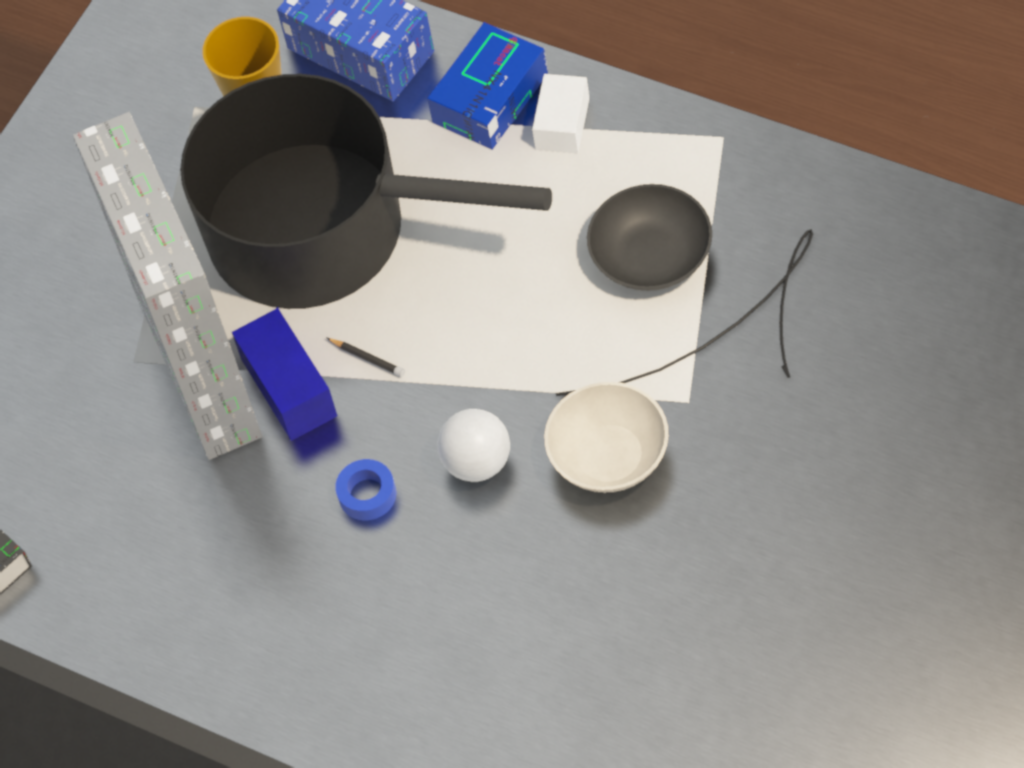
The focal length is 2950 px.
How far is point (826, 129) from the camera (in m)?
3.676
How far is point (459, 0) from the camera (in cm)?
383.9
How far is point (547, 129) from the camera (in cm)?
288.1
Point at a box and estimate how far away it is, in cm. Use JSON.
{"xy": [360, 39], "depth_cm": 292.5}
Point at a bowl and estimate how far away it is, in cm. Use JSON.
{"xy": [649, 236], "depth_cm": 284.4}
